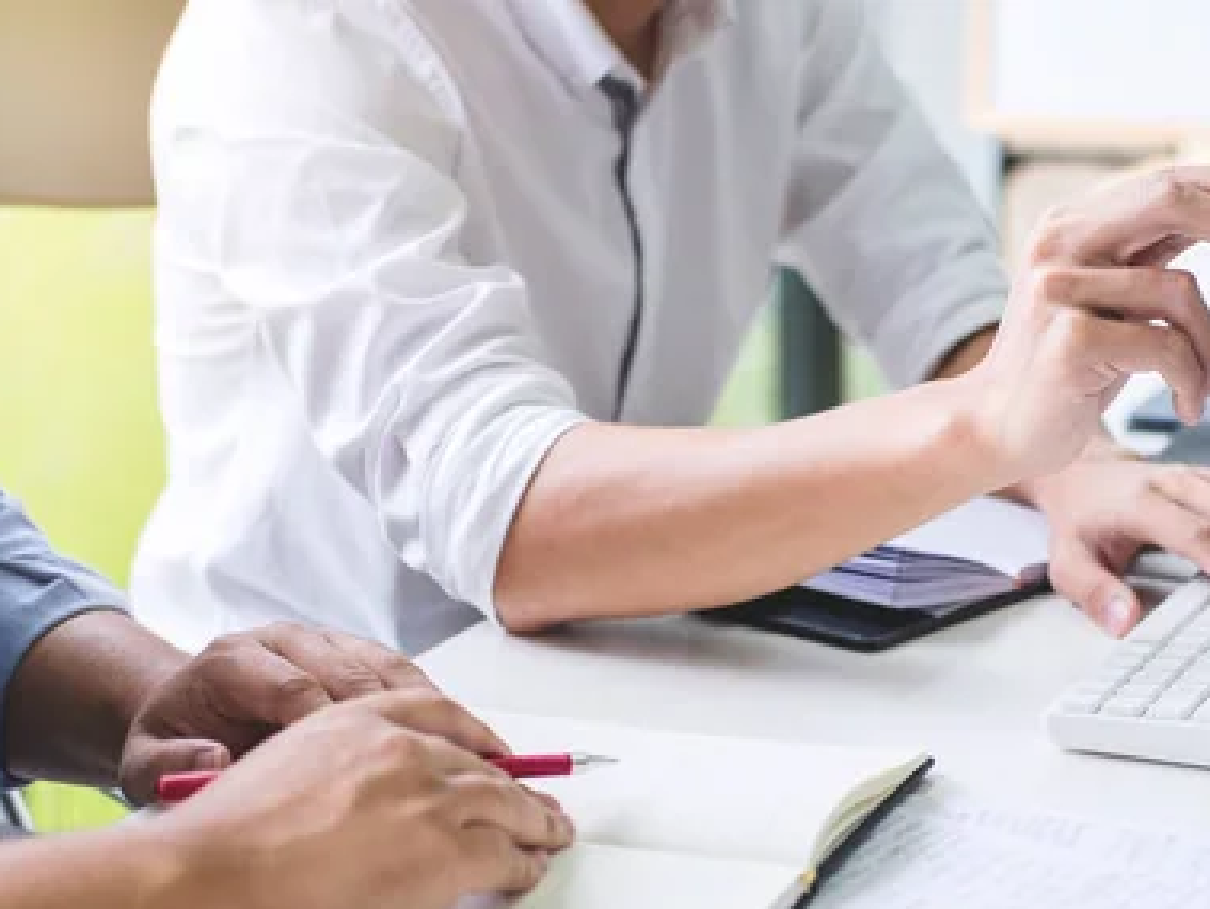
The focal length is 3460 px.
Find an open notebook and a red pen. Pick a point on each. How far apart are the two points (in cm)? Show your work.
Open notebook: at (632, 888), depth ≈ 110.0 cm
Red pen: at (504, 763), depth ≈ 117.3 cm
Difference across the image ≈ 6.1 cm
Depth difference = 117.3 − 110.0 = 7.3 cm
Distance = √(difference across the image² + depth difference²) = √(6.1² + 7.3²) = 9.5 cm
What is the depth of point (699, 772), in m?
1.20
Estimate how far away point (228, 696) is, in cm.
126.7
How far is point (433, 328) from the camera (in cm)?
145.6
